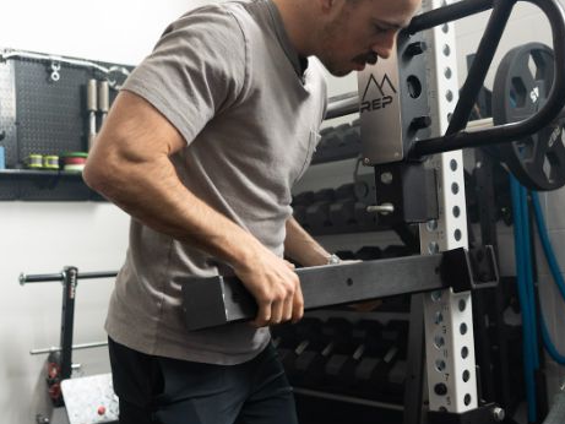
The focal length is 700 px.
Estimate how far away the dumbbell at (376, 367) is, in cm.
327.7
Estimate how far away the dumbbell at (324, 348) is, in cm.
361.5
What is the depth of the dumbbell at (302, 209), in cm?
384.4
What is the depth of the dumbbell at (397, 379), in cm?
317.2
